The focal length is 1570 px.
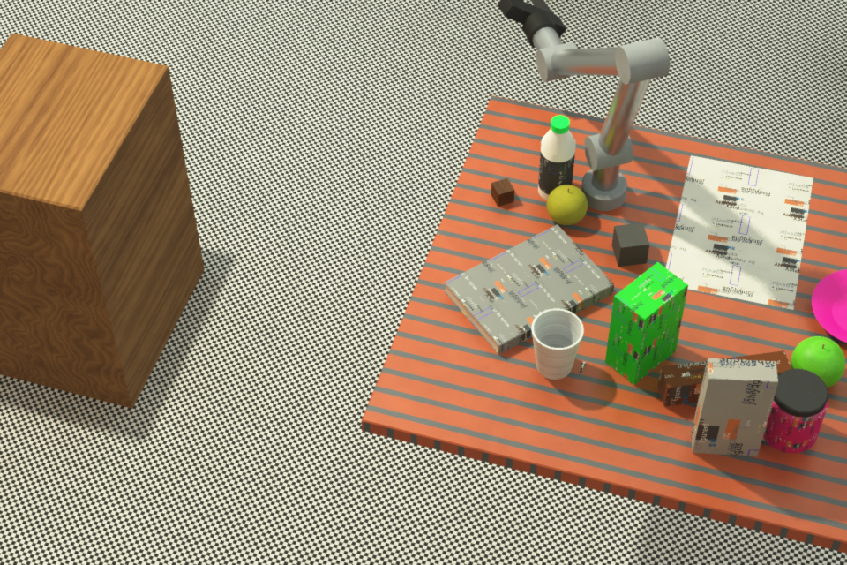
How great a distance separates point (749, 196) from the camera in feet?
8.672

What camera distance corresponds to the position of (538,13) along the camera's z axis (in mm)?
2768

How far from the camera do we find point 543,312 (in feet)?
7.774

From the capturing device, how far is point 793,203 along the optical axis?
2632 mm

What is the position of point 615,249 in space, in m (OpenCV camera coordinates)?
(0.313, -0.054, 2.553)

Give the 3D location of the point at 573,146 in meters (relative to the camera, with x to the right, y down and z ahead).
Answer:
(0.246, -0.221, 2.561)

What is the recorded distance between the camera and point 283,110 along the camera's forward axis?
4025mm

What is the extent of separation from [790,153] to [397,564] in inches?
59.52

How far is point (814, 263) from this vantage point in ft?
8.360

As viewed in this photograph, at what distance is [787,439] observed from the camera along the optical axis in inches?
89.88

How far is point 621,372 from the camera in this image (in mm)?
2402

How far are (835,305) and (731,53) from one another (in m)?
1.793

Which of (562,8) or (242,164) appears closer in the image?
(242,164)

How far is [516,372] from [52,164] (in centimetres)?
110.3

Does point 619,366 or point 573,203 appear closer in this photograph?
point 619,366

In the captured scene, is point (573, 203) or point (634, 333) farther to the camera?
point (573, 203)

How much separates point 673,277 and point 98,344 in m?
1.424
